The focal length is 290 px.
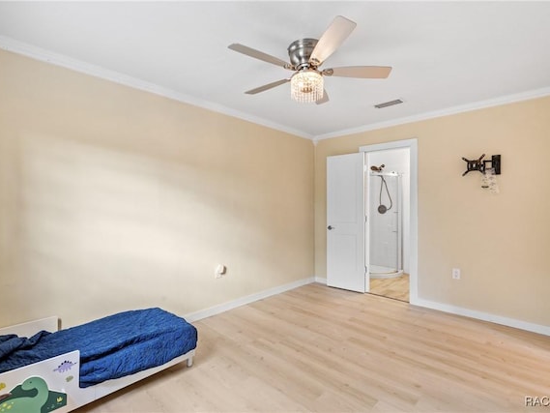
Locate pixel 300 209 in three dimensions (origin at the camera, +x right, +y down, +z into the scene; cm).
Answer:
(39, 4, 436)

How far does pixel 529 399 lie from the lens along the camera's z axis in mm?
1754

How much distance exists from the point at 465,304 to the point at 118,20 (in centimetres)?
400

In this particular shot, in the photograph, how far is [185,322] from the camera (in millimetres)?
2294

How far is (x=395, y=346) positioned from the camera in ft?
8.10

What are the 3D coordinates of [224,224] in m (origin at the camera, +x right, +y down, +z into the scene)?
(-0.57, 0.21, 3.37)

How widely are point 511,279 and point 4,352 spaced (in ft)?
13.6

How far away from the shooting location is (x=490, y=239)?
9.73 ft

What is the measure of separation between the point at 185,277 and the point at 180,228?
51cm

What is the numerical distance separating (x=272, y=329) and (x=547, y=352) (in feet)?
7.74

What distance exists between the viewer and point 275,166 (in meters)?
3.99

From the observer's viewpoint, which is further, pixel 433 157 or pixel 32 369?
pixel 433 157

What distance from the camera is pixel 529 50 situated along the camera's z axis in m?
1.98

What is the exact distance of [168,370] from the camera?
2220mm

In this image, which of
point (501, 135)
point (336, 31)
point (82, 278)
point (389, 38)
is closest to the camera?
point (336, 31)

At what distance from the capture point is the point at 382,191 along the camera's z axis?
5.34 m

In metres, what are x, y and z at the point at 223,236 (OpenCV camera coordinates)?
(-0.58, 0.34, 3.36)

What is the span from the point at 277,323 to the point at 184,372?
3.59 feet

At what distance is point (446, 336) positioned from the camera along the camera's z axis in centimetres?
264

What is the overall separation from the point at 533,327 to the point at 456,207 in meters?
1.34

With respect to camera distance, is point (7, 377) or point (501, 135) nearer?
point (7, 377)

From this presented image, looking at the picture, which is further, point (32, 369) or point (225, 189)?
point (225, 189)

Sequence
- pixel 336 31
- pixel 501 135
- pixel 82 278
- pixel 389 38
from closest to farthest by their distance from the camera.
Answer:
pixel 336 31
pixel 389 38
pixel 82 278
pixel 501 135
